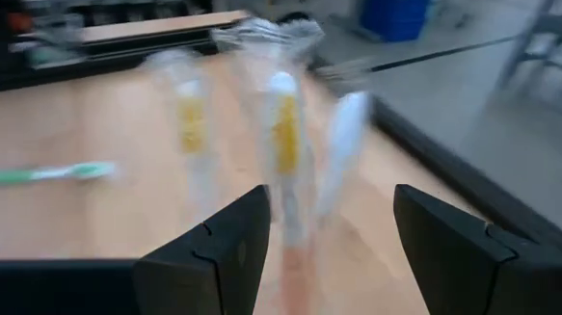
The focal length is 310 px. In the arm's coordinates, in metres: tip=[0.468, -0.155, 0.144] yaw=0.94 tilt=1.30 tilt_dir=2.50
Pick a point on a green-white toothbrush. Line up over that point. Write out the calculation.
Green-white toothbrush: at (92, 170)
Spot straight below the gripper: below the picture
Offset right in the picture ≈ -0.196 m
Offset up in the picture ≈ 0.132 m
Picture right, in the arm's axes = (cos(yaw), sin(yaw)) = (cos(0.94), sin(0.94)) = (0.590, 0.808)
Picture up, in the arm's axes = (-sin(yaw), cos(yaw)) = (-0.808, 0.590)
Move = offset right * picture right + offset up * picture up = -0.196 * (0.590, 0.808) + 0.132 * (-0.808, 0.590) = (-0.222, -0.080) m
New position = tip + move = (0.468, -0.155) + (-0.222, -0.080) = (0.246, -0.235) m
Length of the move = sqrt((-0.222)^2 + (-0.080)^2) = 0.236 m
Lined up before the move (within 0.02 m)? 0.236 >= 0.02, so no
